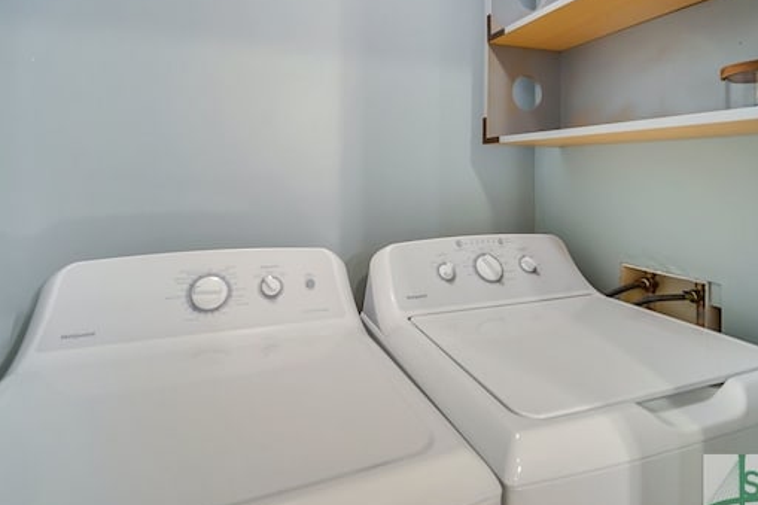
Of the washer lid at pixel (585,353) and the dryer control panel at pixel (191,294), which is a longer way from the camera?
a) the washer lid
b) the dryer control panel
b) the dryer control panel
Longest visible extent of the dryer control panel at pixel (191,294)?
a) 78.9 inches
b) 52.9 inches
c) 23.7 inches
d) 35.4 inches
c) 23.7 inches
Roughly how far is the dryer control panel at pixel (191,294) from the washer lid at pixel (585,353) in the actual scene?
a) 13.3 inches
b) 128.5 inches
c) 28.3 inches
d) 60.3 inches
c) 28.3 inches
